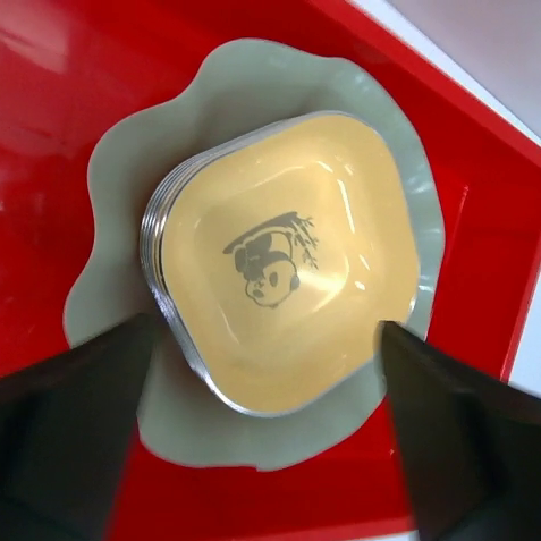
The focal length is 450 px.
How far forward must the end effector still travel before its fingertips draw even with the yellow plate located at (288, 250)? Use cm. 9.9
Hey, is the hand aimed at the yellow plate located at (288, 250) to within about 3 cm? No
